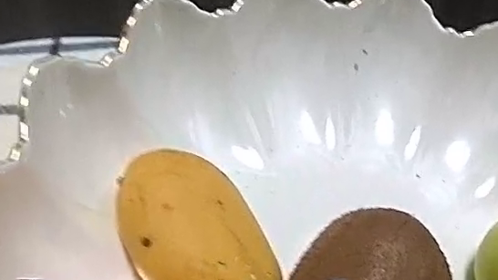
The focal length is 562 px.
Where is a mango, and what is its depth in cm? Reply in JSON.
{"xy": [195, 232], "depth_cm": 19.4}
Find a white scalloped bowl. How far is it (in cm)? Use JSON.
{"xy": [327, 95], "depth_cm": 27.2}
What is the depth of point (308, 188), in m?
0.255
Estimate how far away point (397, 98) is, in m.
0.270
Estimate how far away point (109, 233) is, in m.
0.217
